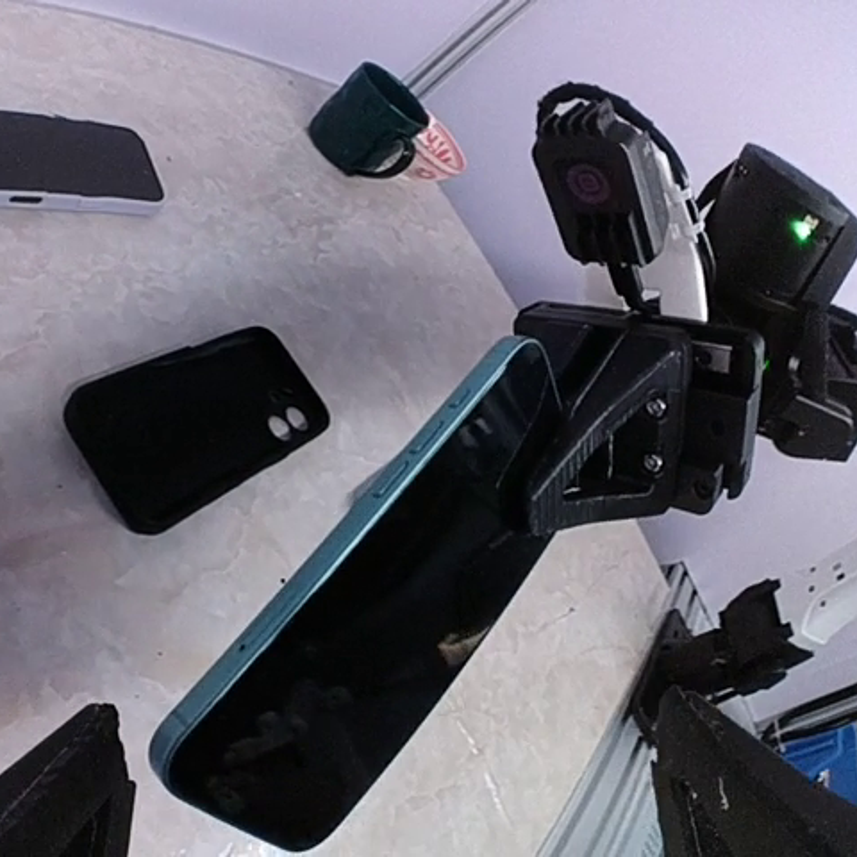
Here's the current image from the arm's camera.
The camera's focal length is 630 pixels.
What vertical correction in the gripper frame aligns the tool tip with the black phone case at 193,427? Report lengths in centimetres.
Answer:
Move the gripper 4.6 cm down.
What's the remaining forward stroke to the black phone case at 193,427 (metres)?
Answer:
Still 0.213 m.
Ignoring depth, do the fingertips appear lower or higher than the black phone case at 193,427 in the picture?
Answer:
In the picture, the fingertips appear lower than the black phone case at 193,427.
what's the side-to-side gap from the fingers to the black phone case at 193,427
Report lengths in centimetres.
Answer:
Should be 9.4 cm left.
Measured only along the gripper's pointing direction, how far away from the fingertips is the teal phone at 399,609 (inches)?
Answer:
That'd be 2.0 in.
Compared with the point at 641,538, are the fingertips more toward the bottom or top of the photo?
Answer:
The fingertips are nearer the bottom of the photo than the point at 641,538.
